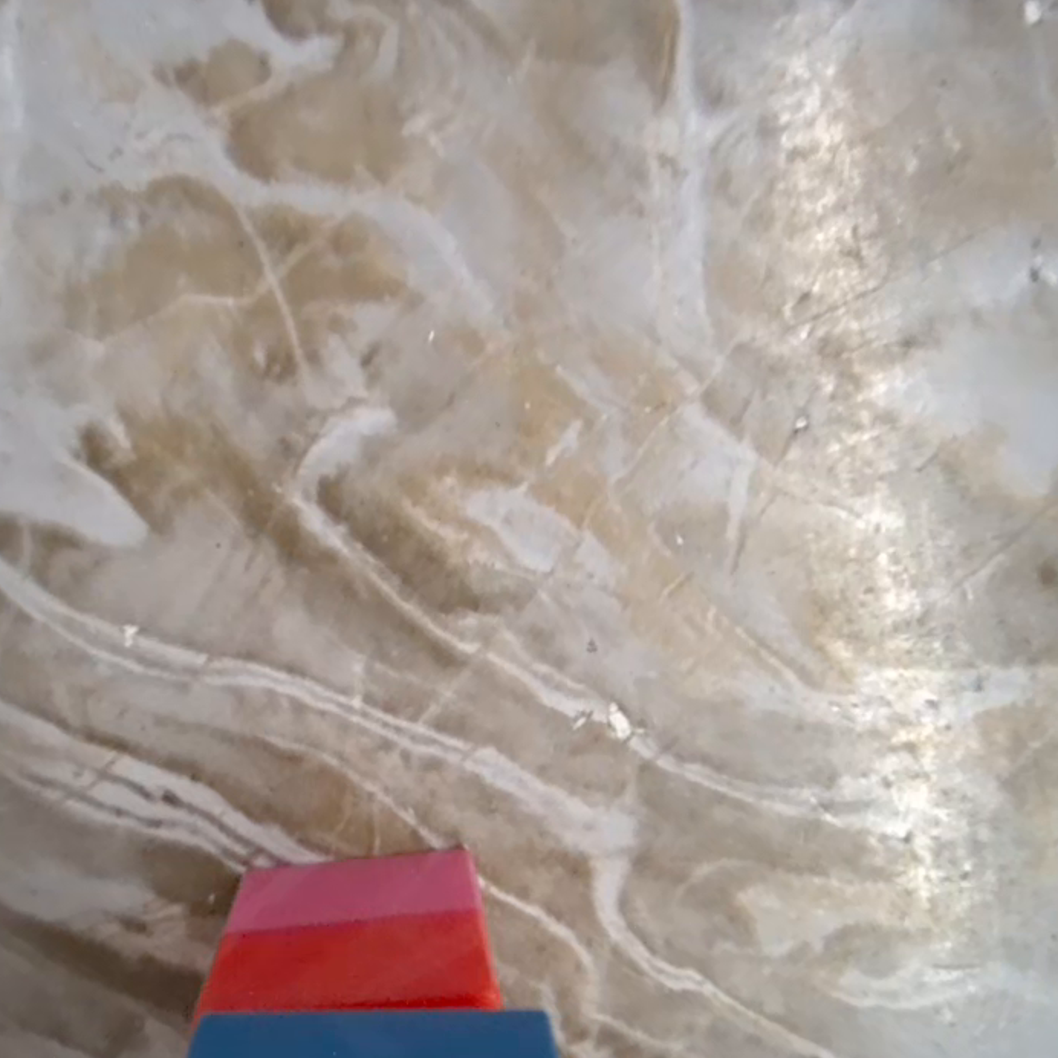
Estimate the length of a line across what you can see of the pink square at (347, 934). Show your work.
Real span ≈ 3.1 cm
Opposite edges: (220, 939), (484, 929)
Span in pixels = √((484 − 220)² + (939 − 929)²) = 264 px
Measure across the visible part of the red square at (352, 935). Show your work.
Real span ≈ 3.1 cm
Opposite edges: (220, 941), (486, 929)
Span in pixels = √((486 − 220)² + (941 − 929)²) = 266 px
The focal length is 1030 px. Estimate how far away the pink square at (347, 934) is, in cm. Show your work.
Depth = focal length × real span / span in pixels = 1030 × 3.1 / 264 = 12.1 cm
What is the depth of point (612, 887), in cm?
14.2
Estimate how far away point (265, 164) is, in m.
0.12
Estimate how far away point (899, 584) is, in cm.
13.3
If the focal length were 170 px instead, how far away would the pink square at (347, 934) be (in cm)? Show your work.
Depth = focal length × real span / span in pixels = 170 × 3.1 / 264 = 2.0 cm
